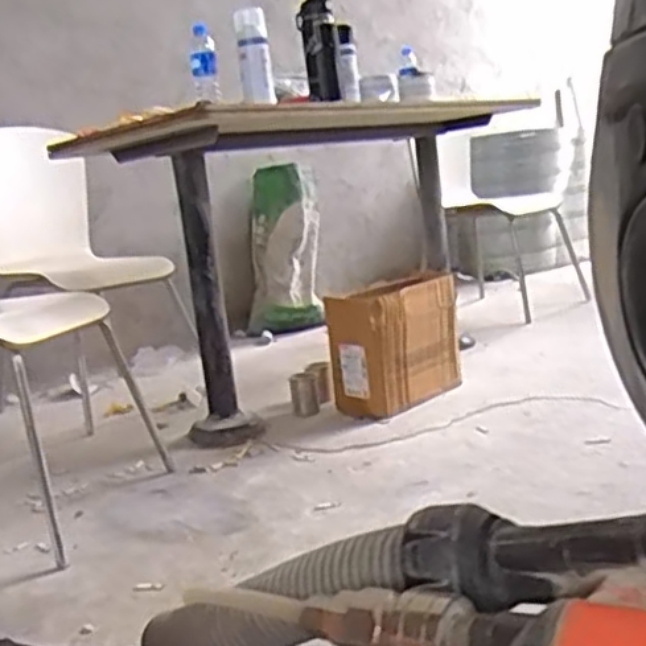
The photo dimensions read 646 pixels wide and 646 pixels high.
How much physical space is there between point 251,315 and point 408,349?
3.456 feet

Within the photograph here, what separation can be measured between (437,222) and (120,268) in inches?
34.65

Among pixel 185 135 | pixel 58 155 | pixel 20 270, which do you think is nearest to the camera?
pixel 185 135

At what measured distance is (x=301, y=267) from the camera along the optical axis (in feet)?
9.28

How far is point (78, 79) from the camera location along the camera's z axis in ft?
7.94

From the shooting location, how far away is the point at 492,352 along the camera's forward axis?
2.25 metres

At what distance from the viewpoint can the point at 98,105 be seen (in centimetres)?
243.5

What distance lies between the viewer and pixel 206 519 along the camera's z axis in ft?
4.64

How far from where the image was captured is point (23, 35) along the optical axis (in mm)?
2341

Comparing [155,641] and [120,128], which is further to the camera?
[120,128]

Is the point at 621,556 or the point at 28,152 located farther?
the point at 28,152

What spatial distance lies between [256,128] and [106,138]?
319 millimetres

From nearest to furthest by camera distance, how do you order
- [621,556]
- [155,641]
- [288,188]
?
1. [621,556]
2. [155,641]
3. [288,188]

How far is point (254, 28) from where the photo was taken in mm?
1581

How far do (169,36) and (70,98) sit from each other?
1.377ft

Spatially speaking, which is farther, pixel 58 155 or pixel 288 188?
pixel 288 188

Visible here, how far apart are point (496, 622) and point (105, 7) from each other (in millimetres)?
2580

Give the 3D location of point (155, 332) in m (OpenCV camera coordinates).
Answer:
(-0.541, 0.030, 2.623)

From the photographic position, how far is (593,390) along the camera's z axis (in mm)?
1874

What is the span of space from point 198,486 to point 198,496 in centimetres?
4.3

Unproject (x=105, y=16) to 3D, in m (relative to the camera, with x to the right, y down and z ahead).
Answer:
(-0.671, -0.943, 2.493)

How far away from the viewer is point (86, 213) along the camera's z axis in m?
2.35

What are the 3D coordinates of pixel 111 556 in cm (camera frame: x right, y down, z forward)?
(-34.1, 37.7, 131.5)
